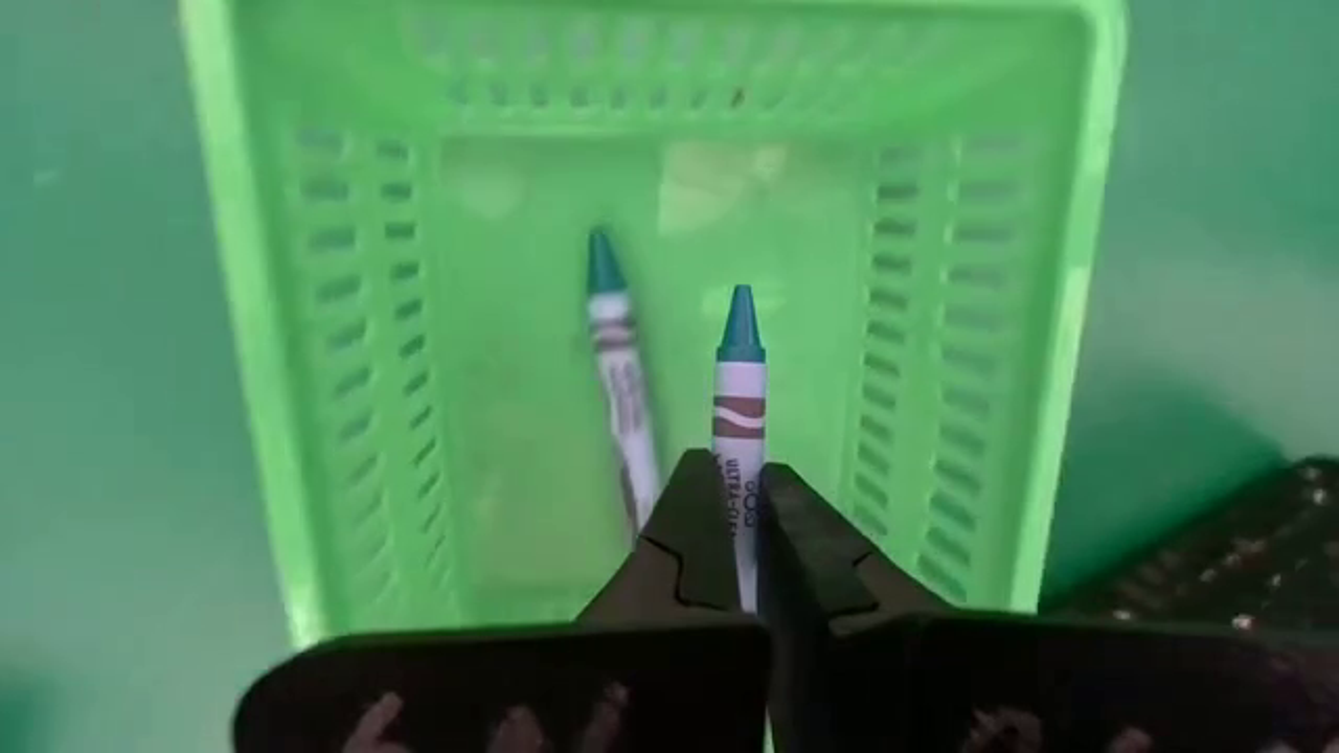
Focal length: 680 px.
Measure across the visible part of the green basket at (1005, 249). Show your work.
True size ~ 11.0 cm
Edge pixels: (239, 325), (1080, 325)
Size in pixels = 1080 - 239 = 841 px
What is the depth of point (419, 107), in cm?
11.3
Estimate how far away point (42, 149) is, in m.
0.124
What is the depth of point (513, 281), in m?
0.138
